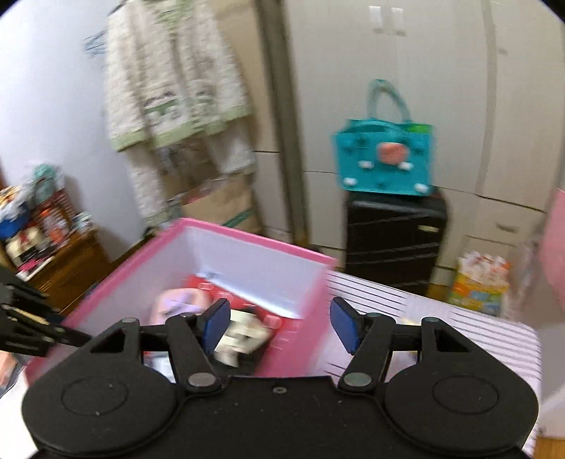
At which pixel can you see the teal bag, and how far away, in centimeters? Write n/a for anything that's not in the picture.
<385, 159>, 68.7 cm
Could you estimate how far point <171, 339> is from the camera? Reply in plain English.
Roughly 7.6 cm from the viewpoint.
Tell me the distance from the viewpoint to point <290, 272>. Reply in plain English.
Its depth is about 28.1 cm.
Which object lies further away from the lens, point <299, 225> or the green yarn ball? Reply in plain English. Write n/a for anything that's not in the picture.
n/a
